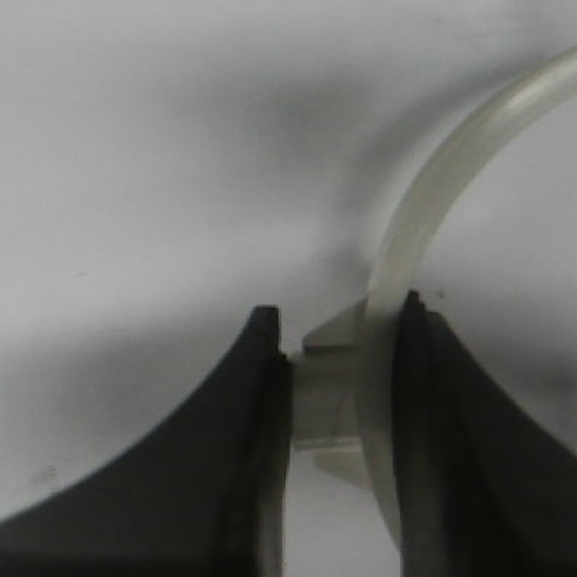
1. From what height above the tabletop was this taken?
16.9 cm
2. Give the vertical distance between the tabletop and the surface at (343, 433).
4.1 cm
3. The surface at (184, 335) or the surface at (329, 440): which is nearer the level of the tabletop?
The surface at (184, 335)
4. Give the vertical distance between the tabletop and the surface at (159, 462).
9.2 cm
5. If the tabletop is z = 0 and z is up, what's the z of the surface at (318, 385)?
4.1 cm
